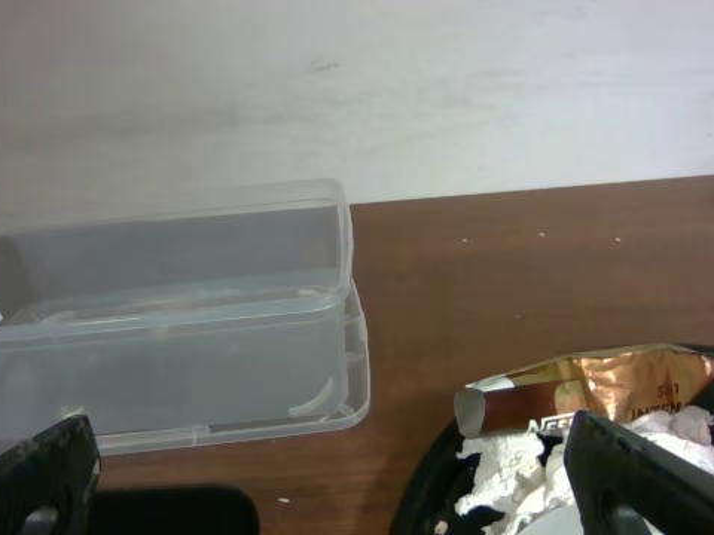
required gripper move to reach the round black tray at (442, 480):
2in to the right, 6in down, 4in forward
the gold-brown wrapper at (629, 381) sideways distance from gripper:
6in to the right
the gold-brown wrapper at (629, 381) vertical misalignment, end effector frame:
4in down
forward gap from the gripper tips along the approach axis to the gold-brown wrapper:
5in
